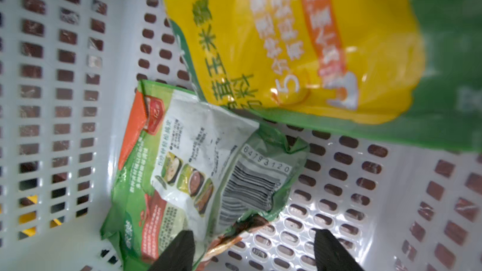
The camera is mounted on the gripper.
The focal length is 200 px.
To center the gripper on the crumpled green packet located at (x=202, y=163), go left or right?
Left.
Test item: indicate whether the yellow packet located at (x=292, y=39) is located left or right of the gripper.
Right.
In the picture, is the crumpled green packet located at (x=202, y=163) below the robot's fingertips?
No.
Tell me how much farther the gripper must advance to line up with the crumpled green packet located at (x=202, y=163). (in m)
0.031 m.
